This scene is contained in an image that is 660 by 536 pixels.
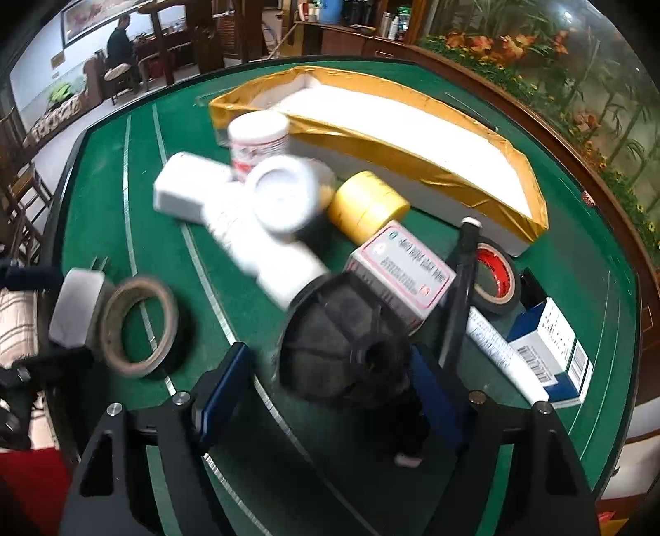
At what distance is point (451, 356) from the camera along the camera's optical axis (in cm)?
10.8

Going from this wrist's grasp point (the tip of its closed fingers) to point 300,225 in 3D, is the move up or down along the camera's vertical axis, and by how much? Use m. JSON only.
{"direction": "up", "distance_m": 0.058}

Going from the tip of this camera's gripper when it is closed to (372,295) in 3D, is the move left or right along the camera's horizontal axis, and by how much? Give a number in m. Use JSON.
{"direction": "right", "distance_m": 0.019}

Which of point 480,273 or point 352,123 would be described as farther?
point 352,123

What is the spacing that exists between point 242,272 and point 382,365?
9.1 centimetres

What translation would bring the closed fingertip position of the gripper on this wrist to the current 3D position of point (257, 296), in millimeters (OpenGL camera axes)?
(-40, 26, -5)

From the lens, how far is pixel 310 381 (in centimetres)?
10.0

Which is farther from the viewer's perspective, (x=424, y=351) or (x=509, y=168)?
(x=509, y=168)

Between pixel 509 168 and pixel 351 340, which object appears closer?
pixel 351 340

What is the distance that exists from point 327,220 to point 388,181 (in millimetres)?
52

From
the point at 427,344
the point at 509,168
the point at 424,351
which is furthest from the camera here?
the point at 509,168

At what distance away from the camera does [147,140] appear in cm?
20.1

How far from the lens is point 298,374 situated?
0.332ft

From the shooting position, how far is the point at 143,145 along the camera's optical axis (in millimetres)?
196

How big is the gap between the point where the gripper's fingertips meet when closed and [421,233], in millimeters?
101

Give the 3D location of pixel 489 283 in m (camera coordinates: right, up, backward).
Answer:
(0.115, -0.005, -0.156)

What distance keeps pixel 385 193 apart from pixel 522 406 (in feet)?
0.546

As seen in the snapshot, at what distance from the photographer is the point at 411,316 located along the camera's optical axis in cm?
10.7

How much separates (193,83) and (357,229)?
42.3 centimetres

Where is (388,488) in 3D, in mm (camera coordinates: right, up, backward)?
(30, -107, -92)

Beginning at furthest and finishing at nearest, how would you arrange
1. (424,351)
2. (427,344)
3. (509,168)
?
(509,168)
(427,344)
(424,351)

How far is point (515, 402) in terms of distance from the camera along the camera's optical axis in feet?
0.385

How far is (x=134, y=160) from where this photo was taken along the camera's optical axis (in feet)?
0.602

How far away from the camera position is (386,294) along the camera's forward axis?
0.111m

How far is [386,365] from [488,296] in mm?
85

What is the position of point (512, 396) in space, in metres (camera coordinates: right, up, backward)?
(0.119, -0.078, -0.119)

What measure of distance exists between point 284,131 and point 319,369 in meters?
0.123
